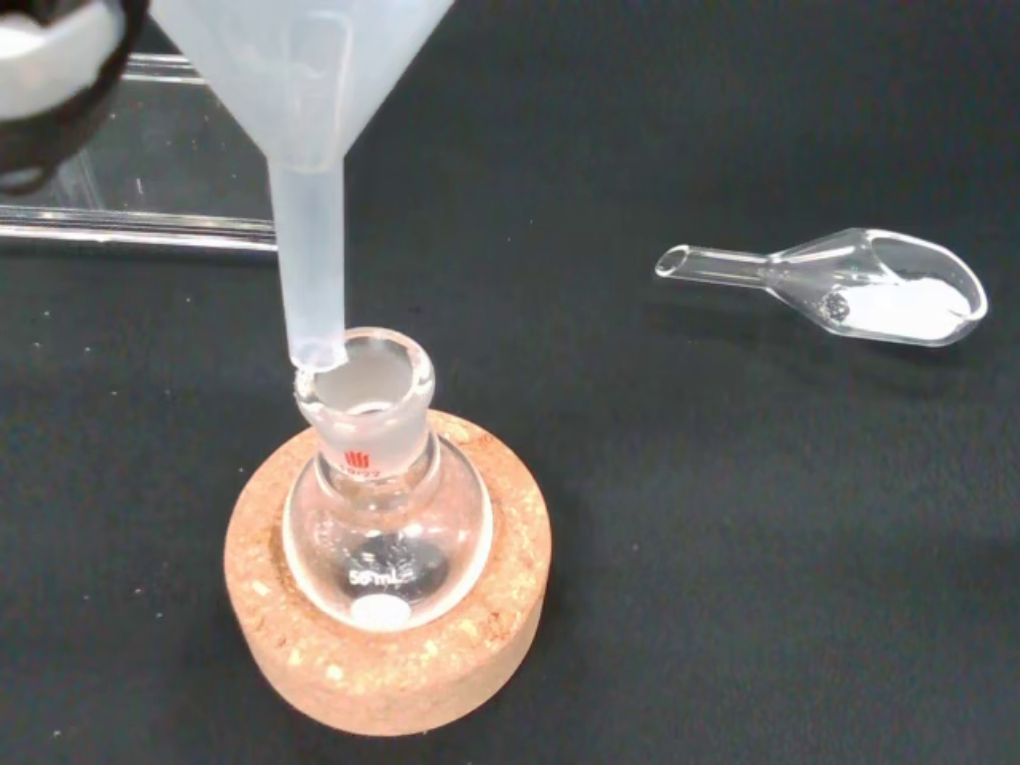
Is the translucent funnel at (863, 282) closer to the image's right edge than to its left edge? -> yes
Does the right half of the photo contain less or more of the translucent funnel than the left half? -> more
